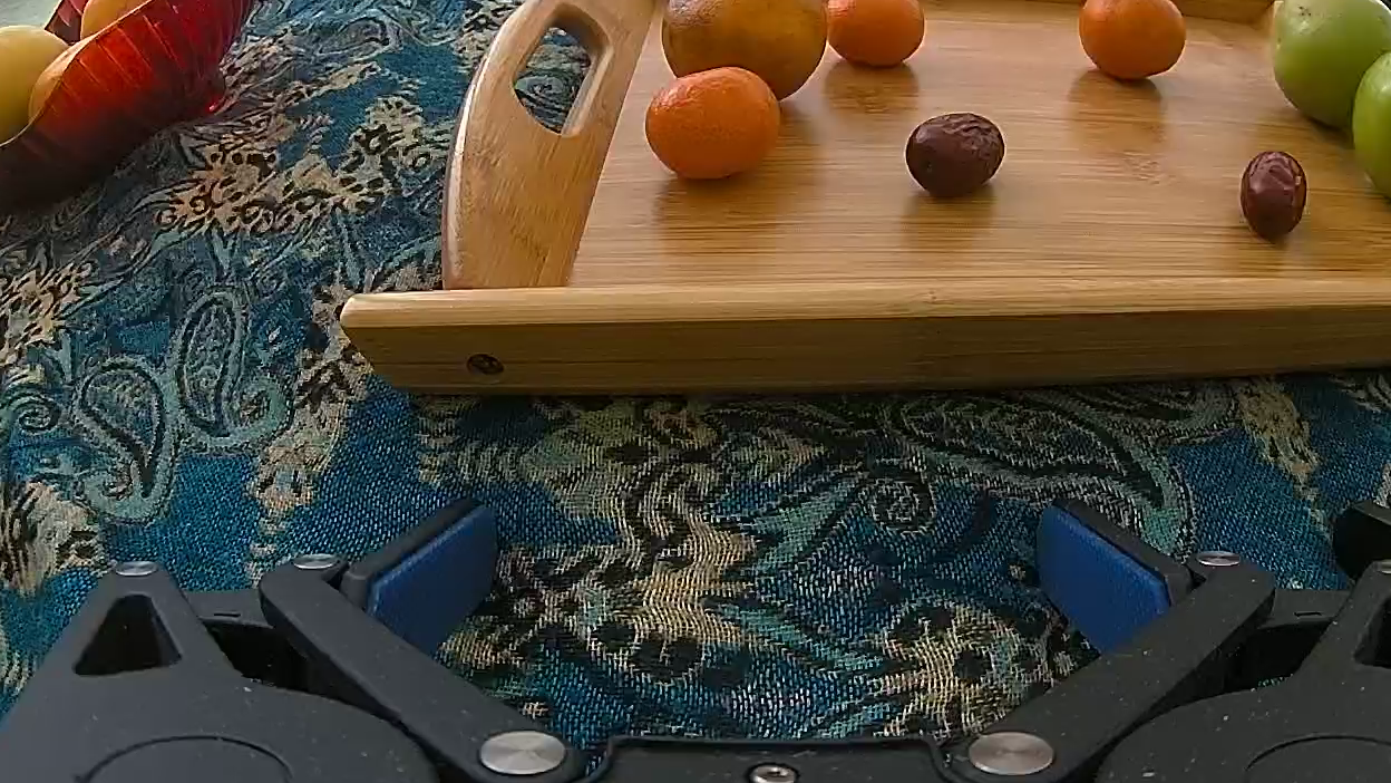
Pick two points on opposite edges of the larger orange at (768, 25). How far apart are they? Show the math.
Actual size ≈ 4.8 cm
Opposite edges: (667, 4), (824, 37)
Size in pixels = √((824 - 667)² + (37 - 4)²) = 160 px
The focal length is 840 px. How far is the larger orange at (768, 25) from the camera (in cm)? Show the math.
Distance from the camera = focal length × actual size / size in pixels = 840 × 4.8 / 160 = 25.2 cm
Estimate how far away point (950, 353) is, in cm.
16.2
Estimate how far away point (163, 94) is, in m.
0.269
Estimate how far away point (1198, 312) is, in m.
0.156
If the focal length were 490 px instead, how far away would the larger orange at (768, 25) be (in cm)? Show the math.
Distance from the camera = focal length × actual size / size in pixels = 490 × 4.8 / 160 = 14.7 cm
